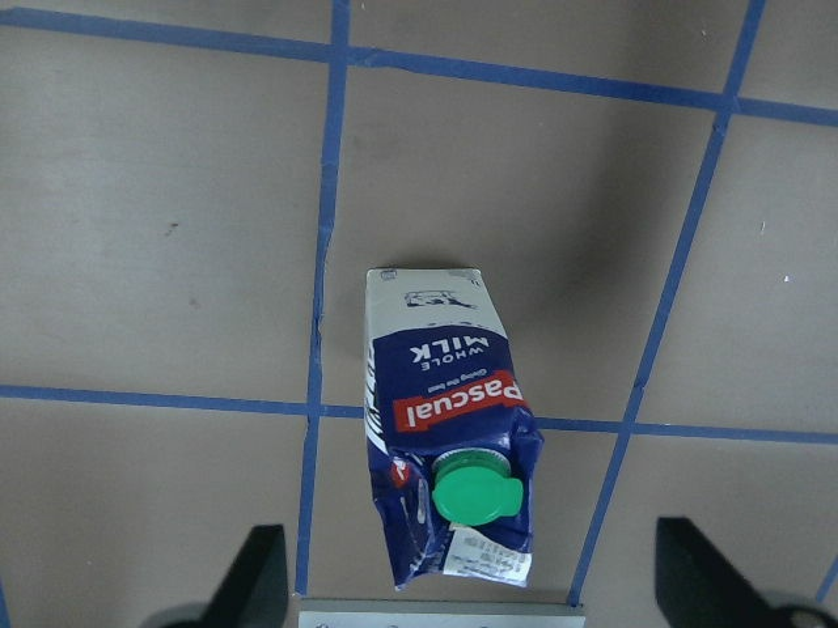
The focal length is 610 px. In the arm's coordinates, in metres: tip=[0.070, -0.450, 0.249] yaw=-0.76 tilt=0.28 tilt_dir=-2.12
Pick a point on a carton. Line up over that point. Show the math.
Carton: at (448, 419)
Going straight down, the gripper lands at: (427, 322)
Error right in the picture ≈ 0.004 m
Error up in the picture ≈ -0.017 m
Picture right, in the arm's axes = (cos(yaw), sin(yaw)) = (cos(-0.76), sin(-0.76)) = (0.725, -0.689)
Picture up, in the arm's axes = (-sin(yaw), cos(yaw)) = (0.689, 0.725)
Move = error right · picture right + error up · picture up = 0.004 · (0.725, -0.689) + (-0.017) · (0.689, 0.725) = (-0.009, -0.015) m
Goal = tip + move = (0.070, -0.450) + (-0.009, -0.015) = (0.061, -0.465) m
Distance to move = √((-0.009)² + (-0.015)²) = 0.017 m
Lined up to begin with (within 0.02 m)? 0.017 < 0.02, so yes
